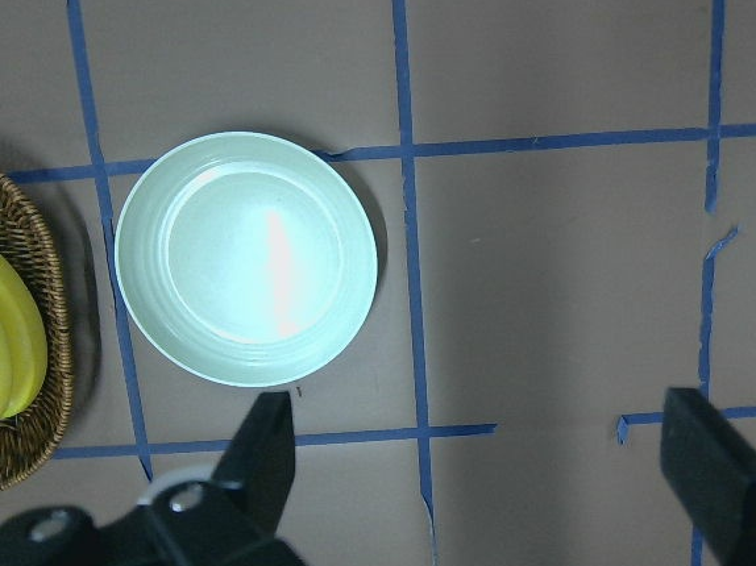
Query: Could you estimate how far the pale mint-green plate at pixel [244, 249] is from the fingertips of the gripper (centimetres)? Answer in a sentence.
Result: The separation between the fingertips and the pale mint-green plate measures 36.5cm.
